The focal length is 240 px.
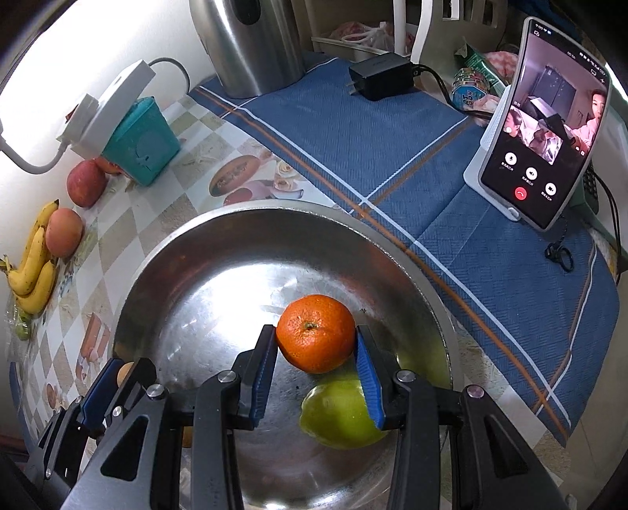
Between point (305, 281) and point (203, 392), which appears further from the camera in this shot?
point (305, 281)

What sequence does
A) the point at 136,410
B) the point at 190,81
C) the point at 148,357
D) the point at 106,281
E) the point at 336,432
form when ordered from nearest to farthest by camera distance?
the point at 136,410 < the point at 336,432 < the point at 148,357 < the point at 106,281 < the point at 190,81

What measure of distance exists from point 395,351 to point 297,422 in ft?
0.246

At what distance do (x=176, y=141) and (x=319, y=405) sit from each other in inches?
11.88

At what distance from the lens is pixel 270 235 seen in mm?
153

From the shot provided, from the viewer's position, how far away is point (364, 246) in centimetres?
12.9

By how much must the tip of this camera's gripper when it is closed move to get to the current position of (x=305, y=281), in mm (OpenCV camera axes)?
(-6, -29, 27)

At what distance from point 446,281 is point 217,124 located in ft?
0.958

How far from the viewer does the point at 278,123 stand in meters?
0.219

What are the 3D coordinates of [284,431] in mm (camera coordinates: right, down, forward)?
(-18, 103, 128)

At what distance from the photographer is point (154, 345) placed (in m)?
0.153

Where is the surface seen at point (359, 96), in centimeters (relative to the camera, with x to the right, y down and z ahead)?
(5.3, -20.0, 22.1)

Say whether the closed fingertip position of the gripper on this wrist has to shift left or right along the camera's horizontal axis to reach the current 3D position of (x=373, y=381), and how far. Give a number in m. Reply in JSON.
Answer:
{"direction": "right", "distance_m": 0.020}

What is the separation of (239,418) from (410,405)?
2.04 inches

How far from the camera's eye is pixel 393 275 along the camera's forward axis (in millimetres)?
123

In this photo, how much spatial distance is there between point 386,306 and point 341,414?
2.62 inches

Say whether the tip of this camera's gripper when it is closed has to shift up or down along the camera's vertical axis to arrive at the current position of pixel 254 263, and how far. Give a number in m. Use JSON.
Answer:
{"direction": "up", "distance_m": 0.041}

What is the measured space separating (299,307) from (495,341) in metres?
0.134

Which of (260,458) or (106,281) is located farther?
(106,281)

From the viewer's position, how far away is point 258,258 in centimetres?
16.3

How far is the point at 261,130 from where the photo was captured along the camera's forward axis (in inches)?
8.60

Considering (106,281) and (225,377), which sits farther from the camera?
(106,281)

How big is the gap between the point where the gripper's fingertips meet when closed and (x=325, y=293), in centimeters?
3.2

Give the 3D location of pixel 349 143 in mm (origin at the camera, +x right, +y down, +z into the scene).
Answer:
(33, -114, 194)

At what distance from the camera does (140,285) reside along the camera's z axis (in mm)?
145

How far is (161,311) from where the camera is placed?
0.157m

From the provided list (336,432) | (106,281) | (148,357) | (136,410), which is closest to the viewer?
(136,410)
